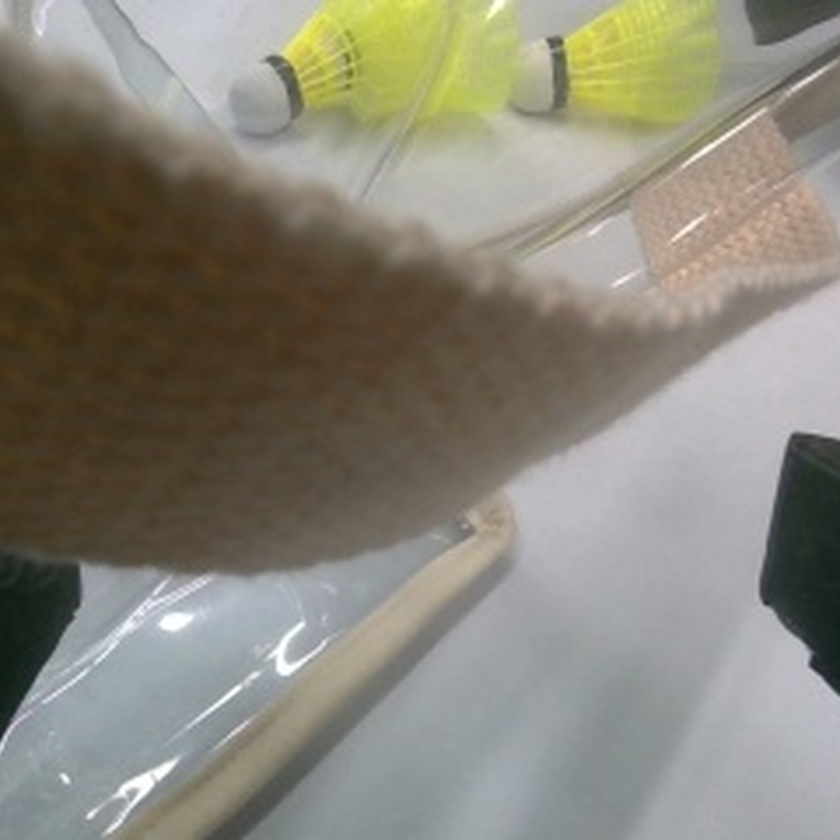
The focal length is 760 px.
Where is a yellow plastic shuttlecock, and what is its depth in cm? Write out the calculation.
Pixel: (635, 68)
Edge pixels: (523, 61), (719, 61)
Apparent size = 719 - 523 = 196 px
Real size ≈ 8.1 cm
Distance from the camera = focal length × real size / apparent size = 760 × 8.1 / 196 = 31.4 cm
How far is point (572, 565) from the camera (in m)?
0.183
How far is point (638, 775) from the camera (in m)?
0.152
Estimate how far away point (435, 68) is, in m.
0.306
